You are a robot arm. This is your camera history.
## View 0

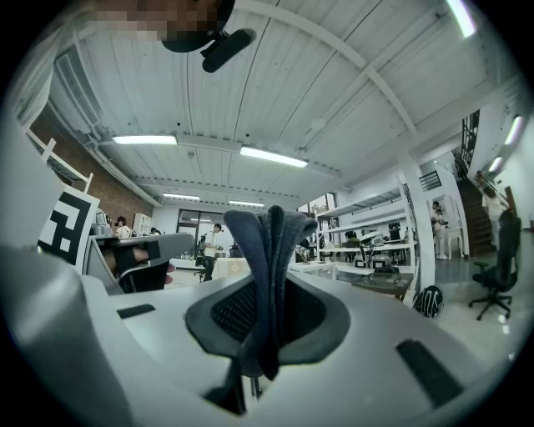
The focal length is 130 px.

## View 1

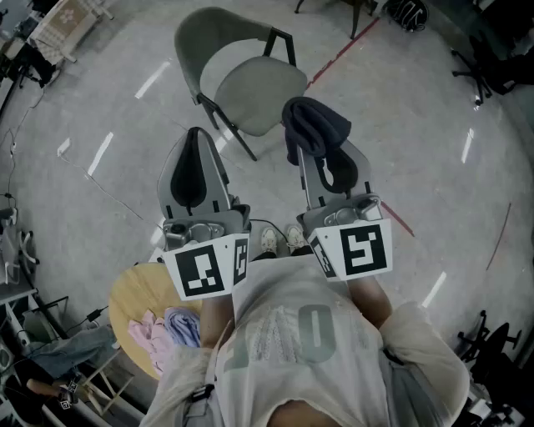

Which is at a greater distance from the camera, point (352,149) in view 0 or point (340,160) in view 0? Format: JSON {"answer": "point (340,160) in view 0"}
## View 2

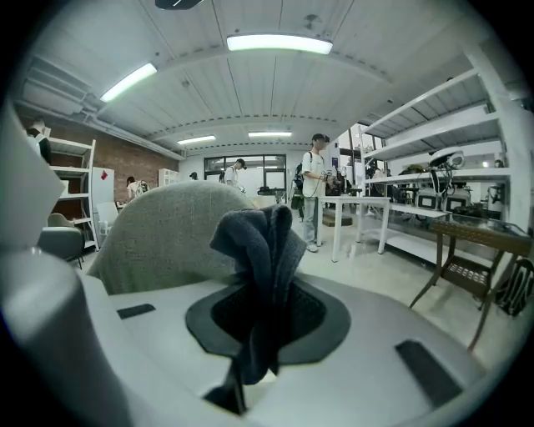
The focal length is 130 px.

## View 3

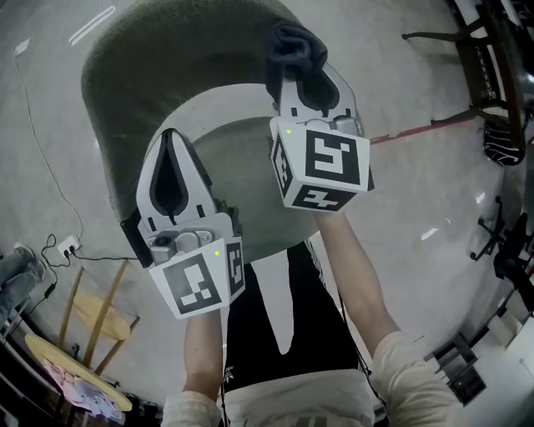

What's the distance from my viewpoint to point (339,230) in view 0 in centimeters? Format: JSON {"answer_cm": 248}
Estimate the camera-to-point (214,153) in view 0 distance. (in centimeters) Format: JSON {"answer_cm": 238}
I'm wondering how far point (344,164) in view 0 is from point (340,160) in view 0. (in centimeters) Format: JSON {"answer_cm": 22}
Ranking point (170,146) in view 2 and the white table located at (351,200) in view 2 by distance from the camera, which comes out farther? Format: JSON {"answer": "point (170,146) in view 2"}
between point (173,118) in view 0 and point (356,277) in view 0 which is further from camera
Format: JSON {"answer": "point (356,277) in view 0"}
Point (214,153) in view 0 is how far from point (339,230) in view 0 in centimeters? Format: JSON {"answer_cm": 309}
